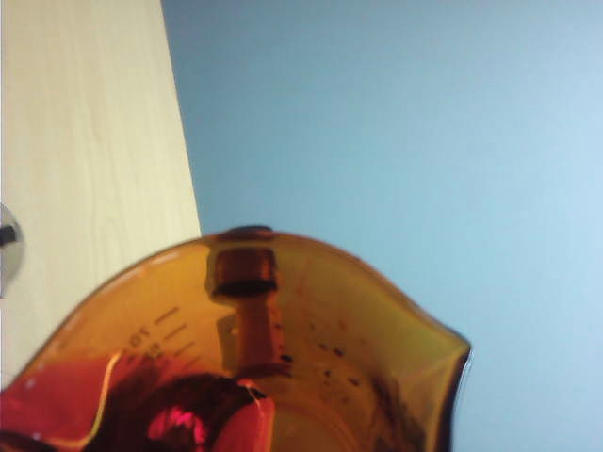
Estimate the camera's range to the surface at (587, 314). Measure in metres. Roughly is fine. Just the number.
0.56
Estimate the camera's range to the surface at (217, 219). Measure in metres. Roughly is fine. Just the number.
0.65
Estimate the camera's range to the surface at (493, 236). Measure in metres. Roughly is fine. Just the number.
0.58
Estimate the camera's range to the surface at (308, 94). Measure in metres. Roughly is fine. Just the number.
0.63
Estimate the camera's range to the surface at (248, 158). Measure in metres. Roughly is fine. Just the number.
0.65
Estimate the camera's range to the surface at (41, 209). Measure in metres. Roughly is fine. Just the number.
0.37
